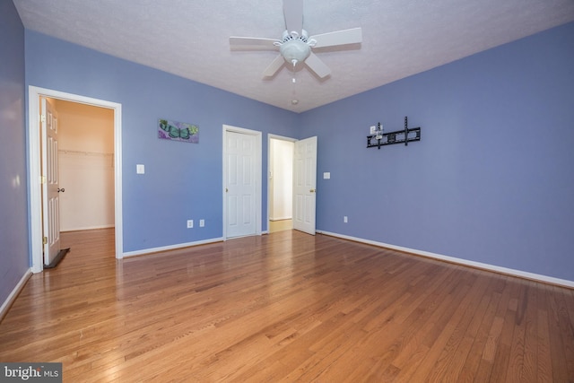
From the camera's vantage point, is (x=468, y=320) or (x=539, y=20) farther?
(x=539, y=20)

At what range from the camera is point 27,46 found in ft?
8.18

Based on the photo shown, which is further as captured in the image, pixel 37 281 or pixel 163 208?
pixel 163 208

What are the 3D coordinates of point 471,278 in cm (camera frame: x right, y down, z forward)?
(216, 102, 261)

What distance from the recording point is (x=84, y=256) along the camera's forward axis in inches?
124

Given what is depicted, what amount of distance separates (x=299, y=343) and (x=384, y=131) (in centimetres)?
349

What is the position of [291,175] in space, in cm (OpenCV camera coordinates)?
(13, -51, 700)

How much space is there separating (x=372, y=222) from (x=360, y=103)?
2.21 m

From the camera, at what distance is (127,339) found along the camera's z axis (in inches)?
59.9

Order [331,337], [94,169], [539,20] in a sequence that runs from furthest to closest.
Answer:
[94,169], [539,20], [331,337]

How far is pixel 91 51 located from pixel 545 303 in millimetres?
5684

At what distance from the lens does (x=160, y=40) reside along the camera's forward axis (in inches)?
104

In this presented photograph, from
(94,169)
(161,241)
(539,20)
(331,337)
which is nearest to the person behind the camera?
(331,337)

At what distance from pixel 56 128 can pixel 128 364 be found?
12.0 ft

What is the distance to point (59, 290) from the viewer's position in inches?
85.9

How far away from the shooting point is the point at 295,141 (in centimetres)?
525

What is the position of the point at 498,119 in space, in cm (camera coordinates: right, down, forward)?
(261, -88, 274)

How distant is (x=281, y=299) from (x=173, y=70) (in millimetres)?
3510

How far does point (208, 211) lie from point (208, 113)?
1714mm

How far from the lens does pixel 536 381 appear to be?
1244mm

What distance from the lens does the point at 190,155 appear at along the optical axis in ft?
12.2

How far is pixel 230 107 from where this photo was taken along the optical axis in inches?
162

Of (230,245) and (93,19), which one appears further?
(230,245)
